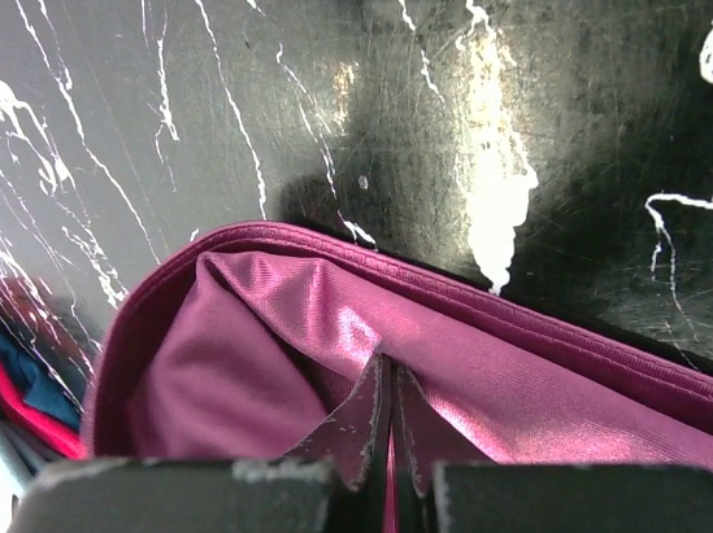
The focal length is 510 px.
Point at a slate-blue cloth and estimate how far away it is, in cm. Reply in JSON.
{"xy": [40, 390], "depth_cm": 36.8}
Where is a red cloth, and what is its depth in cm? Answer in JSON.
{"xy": [51, 431], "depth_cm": 37.5}
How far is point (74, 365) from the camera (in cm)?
32.6
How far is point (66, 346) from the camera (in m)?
0.311
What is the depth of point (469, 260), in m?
0.117
